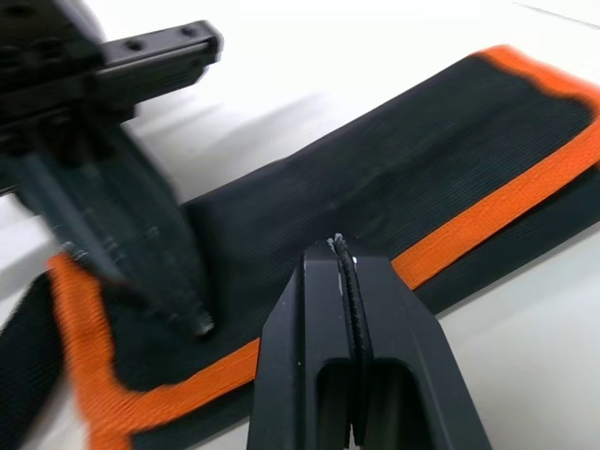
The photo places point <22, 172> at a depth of 10.3 cm.
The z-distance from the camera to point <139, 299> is 9.9 cm.
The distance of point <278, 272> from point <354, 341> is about 5.0 cm.
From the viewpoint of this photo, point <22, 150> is 10.3 cm away.
